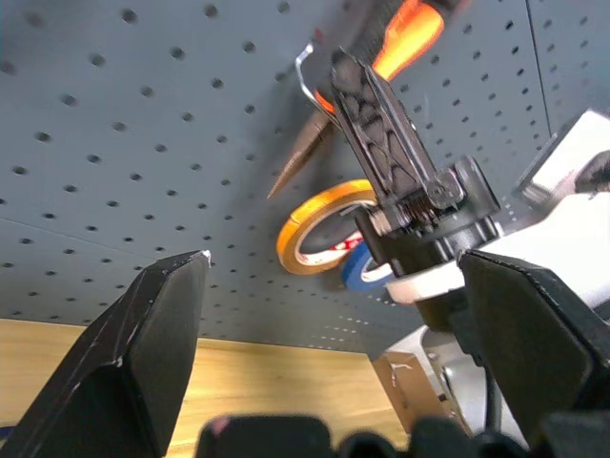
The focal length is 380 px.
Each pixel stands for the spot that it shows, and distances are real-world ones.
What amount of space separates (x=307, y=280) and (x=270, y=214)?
120 millimetres

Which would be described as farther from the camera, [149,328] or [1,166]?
[1,166]

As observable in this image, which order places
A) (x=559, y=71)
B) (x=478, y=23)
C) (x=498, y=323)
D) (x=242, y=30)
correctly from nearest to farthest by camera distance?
(x=498, y=323), (x=242, y=30), (x=478, y=23), (x=559, y=71)

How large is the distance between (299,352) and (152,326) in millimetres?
445

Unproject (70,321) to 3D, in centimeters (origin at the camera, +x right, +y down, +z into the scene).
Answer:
(-20.1, 7.8, 31.9)

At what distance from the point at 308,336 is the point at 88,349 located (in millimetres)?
451

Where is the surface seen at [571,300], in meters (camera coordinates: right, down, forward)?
(0.052, 0.013, 0.072)

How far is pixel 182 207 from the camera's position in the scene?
27.5 cm

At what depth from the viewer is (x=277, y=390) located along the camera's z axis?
412 millimetres

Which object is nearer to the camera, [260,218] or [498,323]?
[498,323]

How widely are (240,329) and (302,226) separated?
0.191 meters

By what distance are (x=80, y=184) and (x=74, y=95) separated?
0.063m

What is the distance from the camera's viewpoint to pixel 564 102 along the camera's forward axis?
0.351 meters

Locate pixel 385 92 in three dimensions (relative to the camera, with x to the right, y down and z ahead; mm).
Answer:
(35, -61, 165)

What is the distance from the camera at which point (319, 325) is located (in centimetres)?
49.0

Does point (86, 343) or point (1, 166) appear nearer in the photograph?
point (86, 343)

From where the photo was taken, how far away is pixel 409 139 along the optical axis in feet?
0.518

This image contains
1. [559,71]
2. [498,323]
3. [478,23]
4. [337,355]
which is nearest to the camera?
[498,323]

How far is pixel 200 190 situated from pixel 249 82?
8.6cm

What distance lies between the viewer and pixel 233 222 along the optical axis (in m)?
0.303

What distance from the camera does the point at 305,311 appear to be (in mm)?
453

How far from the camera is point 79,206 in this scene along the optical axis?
24.7 cm

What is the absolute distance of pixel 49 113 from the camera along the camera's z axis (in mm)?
194
